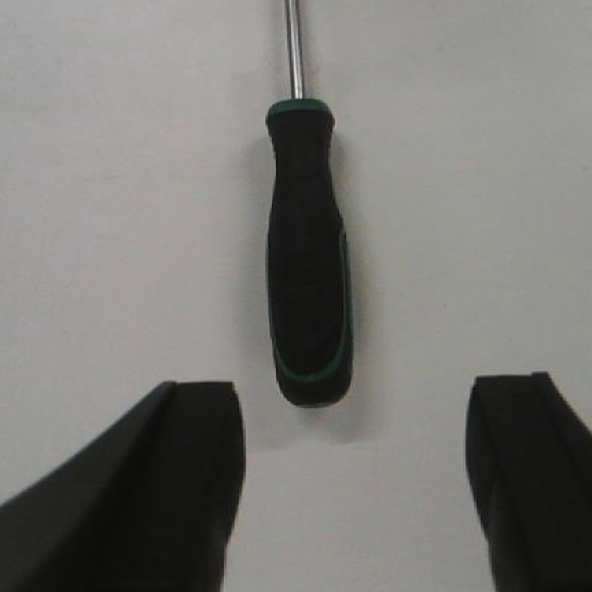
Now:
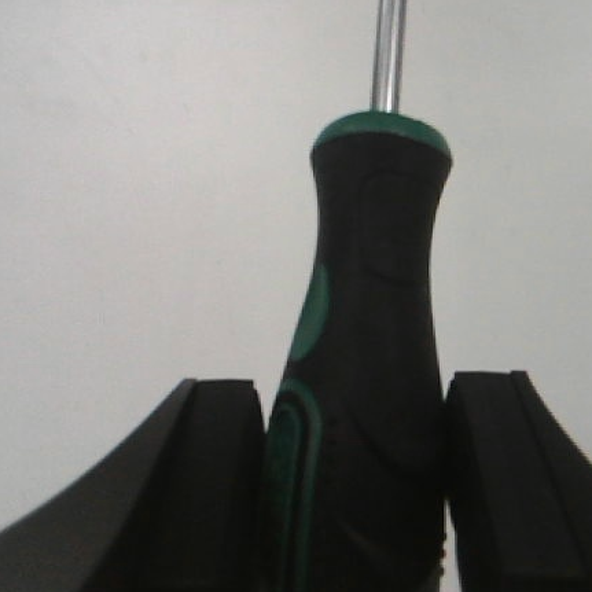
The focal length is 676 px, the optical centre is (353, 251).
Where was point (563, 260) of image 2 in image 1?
[490, 81]
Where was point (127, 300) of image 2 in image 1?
[79, 101]
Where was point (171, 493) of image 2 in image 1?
on the gripper
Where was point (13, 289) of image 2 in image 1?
out of view
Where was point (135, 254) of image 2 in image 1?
[88, 60]
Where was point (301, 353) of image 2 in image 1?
on the gripper
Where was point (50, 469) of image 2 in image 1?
out of view
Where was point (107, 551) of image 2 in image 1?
on the gripper
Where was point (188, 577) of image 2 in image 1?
on the gripper
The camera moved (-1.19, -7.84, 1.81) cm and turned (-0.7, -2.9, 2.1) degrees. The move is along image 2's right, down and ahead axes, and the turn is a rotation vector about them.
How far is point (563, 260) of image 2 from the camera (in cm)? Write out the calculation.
Same point in image 1: (490, 81)
Lens distortion: small
Corrected for the turn = (490, 81) rotated by (0.7, 2.9, -2.1) degrees = (520, 65)
Shift in y = 65 - 260 = -195 px
Pixels from centre = 65 - 251 = -186 px
Depth = (focal length * move down - pixels from centre * move ahead) / shift = (676 * (-7.84) - (-186) * 1.81) / (-195) = (-5299.84 - (-336.66)) / (-195) = -4963.18 / (-195) = 25.5 cm
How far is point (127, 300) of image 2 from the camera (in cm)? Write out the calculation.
Same point in image 1: (79, 101)
Lens distortion: small
Corrected for the turn = (79, 101) rotated by (0.7, 2.9, -2.1) degrees = (112, 105)
Shift in y = 105 - 300 = -195 px
Pixels from centre = 105 - 251 = -146 px
Depth = (focal length * move down - pixels from centre * move ahead) / shift = (676 * (-7.84) - (-146) * 1.81) / (-195) = (-5299.84 - (-264.26)) / (-195) = -5035.58 / (-195) = 25.8 cm
